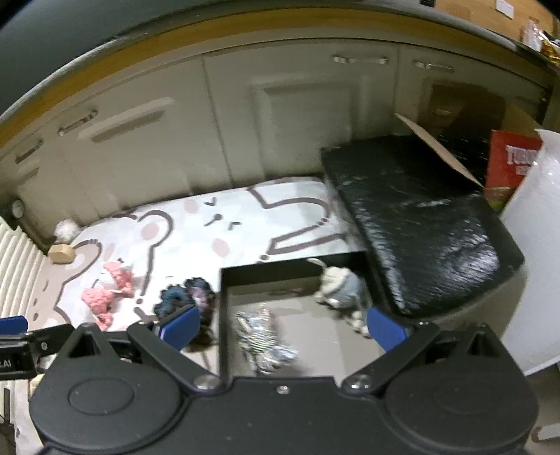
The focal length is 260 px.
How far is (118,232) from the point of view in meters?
0.47

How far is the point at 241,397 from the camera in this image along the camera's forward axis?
52mm

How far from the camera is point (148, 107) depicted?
0.37 meters

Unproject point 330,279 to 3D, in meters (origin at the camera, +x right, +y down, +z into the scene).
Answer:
(0.062, 0.043, 0.336)

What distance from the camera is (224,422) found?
0.04 meters

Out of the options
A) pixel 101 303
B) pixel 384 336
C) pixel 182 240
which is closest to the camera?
pixel 384 336

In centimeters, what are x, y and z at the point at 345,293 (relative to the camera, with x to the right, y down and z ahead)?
(8.1, 6.0, 32.8)

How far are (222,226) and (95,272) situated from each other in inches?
10.76

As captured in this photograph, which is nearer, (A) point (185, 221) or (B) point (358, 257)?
(B) point (358, 257)

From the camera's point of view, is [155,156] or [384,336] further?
[155,156]

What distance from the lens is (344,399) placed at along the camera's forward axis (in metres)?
0.05

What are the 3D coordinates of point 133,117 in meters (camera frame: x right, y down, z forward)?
(-0.271, -0.236, 0.369)

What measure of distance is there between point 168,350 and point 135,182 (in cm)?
51.8

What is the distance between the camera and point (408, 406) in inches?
1.73

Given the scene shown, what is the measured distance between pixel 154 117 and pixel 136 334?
44.7 centimetres

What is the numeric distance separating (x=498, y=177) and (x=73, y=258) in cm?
86.6

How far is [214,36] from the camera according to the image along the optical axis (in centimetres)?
29.7

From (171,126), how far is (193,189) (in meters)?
0.16

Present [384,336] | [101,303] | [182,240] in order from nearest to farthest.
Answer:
[384,336] < [101,303] < [182,240]

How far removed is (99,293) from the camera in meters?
0.35

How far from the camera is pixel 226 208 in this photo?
52.3cm

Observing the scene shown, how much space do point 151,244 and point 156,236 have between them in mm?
22

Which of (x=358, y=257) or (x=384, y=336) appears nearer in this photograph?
(x=384, y=336)
